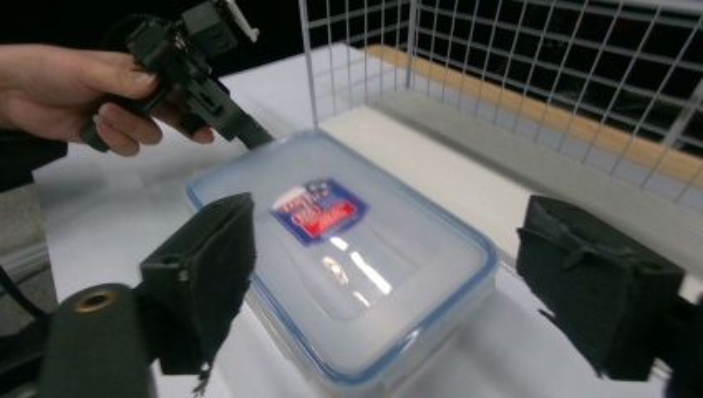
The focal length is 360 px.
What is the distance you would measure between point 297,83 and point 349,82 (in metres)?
0.079

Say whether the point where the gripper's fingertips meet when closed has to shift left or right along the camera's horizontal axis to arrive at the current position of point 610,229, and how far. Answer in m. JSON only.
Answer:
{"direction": "right", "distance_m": 0.048}

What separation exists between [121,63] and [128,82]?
0.024 meters

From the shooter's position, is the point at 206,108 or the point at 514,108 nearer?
the point at 206,108

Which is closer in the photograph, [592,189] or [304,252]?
[304,252]

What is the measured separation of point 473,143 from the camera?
38.5 cm

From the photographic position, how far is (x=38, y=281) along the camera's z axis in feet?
3.735

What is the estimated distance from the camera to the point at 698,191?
1.085ft

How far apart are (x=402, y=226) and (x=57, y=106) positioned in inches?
11.30

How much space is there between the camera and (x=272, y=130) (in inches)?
17.49

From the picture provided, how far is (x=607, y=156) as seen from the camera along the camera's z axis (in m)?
0.372

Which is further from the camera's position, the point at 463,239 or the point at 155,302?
the point at 463,239

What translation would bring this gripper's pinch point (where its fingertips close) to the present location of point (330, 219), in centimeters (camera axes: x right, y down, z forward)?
(-2.1, 0.7, 11.2)

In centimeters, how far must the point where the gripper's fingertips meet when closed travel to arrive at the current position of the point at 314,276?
9.3

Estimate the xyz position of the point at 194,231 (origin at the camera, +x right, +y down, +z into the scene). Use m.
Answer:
(-0.032, 0.007, 0.074)

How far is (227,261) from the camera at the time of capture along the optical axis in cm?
7.8

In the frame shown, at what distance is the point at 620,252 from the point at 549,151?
0.345 m

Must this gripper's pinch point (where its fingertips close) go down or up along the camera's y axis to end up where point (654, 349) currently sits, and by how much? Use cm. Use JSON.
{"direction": "down", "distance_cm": 2.2}

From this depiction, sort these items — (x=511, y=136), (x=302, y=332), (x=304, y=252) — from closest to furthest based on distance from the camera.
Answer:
(x=302, y=332)
(x=304, y=252)
(x=511, y=136)

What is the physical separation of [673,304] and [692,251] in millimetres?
284

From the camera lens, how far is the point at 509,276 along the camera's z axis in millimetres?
272

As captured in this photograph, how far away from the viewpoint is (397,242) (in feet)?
0.691

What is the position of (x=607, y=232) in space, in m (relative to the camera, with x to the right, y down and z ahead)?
(0.055, 0.007, 0.076)

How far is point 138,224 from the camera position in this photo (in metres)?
0.321

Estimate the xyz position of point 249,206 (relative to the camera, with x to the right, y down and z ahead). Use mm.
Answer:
(-25, 2, 88)

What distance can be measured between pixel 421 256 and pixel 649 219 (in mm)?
224

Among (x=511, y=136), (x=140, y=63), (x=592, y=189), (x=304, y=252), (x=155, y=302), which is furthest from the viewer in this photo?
(x=511, y=136)
